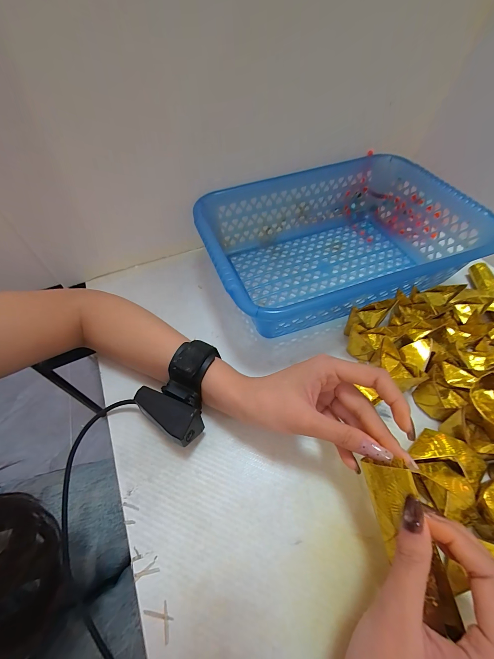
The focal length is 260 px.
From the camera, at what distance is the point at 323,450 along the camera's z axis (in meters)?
0.250

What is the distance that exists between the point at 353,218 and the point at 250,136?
288 millimetres

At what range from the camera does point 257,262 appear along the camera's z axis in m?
0.412

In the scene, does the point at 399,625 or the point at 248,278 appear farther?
the point at 248,278

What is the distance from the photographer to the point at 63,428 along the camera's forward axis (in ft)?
3.408

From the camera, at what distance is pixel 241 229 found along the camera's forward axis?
0.419 meters

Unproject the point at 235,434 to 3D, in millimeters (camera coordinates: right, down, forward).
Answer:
(-12, 109, 261)

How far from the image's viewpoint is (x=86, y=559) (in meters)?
0.285

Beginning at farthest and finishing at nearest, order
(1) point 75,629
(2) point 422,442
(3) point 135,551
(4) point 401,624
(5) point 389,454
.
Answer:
(1) point 75,629, (2) point 422,442, (3) point 135,551, (5) point 389,454, (4) point 401,624

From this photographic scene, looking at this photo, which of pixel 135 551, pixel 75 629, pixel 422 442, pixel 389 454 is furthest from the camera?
pixel 75 629

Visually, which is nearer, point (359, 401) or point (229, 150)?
point (359, 401)

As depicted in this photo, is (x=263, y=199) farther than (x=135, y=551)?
Yes

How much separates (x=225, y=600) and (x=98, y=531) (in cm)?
18.2

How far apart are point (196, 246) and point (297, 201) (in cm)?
17.2

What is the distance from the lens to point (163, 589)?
187 mm

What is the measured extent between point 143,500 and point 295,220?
17.02 inches

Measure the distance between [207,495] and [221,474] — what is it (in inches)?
0.84

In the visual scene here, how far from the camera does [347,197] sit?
0.446 metres

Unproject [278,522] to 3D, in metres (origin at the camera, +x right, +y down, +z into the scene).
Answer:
(0.027, 0.168, 0.213)

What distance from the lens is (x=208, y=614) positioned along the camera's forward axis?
0.586 feet

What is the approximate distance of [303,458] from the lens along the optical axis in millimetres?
246

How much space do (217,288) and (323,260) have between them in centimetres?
16.7

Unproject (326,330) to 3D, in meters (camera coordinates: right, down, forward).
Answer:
(0.103, 0.002, 0.340)
